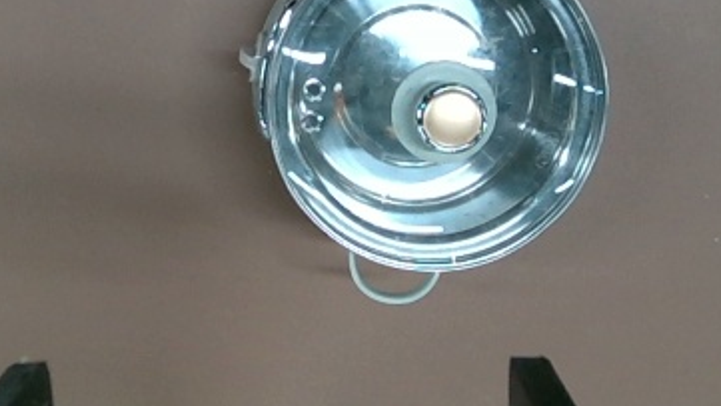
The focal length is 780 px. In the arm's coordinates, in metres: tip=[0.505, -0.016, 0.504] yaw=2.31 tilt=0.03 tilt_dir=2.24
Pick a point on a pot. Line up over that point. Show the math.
Pot: at (428, 73)
Where the gripper would land: (296, 109)
Error right in the image ≈ 0.087 m
Error up in the image ≈ 0.030 m
Image right, in the arm's axes = (cos(yaw), sin(yaw)) = (cos(2.31), sin(2.31)) = (-0.674, 0.739)
Image up, in the arm's axes = (-sin(yaw), cos(yaw)) = (-0.739, -0.674)
Move = error right × image right + error up × image up = 0.087 × (-0.674, 0.739) + 0.030 × (-0.739, -0.674) = (-0.081, 0.044) m
New position = tip + move = (0.505, -0.016) + (-0.081, 0.044) = (0.424, 0.028) m
Length of the move = √((-0.081)² + 0.044²) = 0.092 m
Already lined up (within 0.02 m)? 0.092 ≥ 0.02, so no
